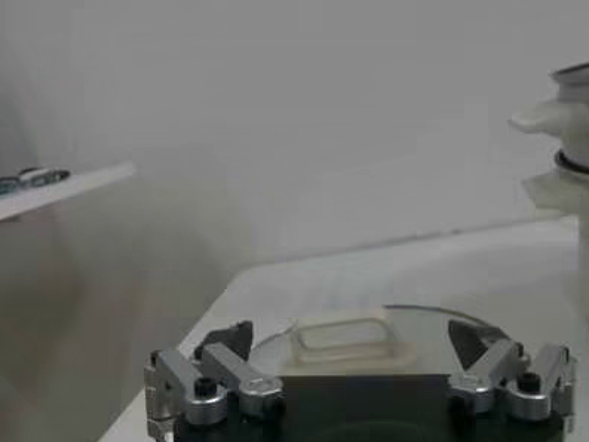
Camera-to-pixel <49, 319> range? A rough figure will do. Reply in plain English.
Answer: The camera's distance to pixel <49, 319> comes out to 927 mm.
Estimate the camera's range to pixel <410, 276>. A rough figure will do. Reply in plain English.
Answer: Pixel <410, 276> lies at roughly 613 mm from the camera.
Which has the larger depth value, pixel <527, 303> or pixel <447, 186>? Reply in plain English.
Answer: Looking at pixel <527, 303> and pixel <447, 186>, the one further back is pixel <447, 186>.
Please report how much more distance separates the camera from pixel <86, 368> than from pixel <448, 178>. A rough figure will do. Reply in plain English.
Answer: Compared with pixel <448, 178>, pixel <86, 368> is farther from the lens by 226 mm.
